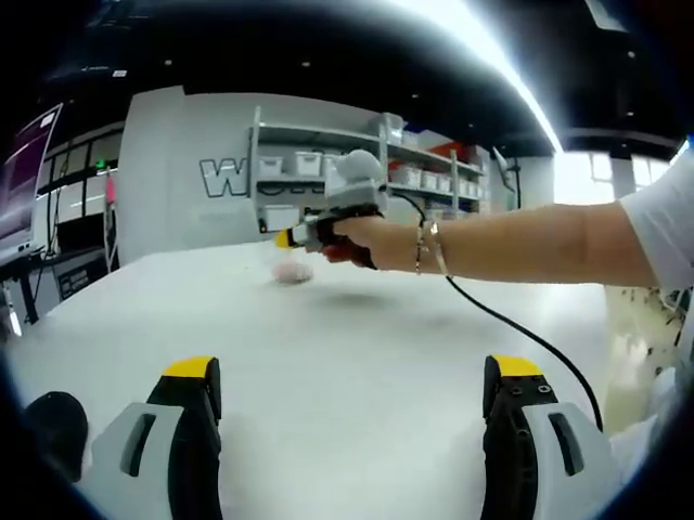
Query: Please tell me whether the point at (291, 148) or the point at (230, 254) is farther from the camera.
Result: point at (291, 148)
Query: I need to know if the point at (334, 455) is closer than 6 cm to the camera. Write 1 for yes and 0 for no.
Result: 0
Query: Which object has the greater depth, the point at (193, 217) or the point at (229, 326)?
Result: point at (193, 217)
Query: What depth does the camera see the point at (305, 144) at in centimetres? A rough figure will do.
Result: 260
Query: Estimate the camera's range to the point at (163, 160). Give it in centimetres. A rough figure will do.
Result: 176
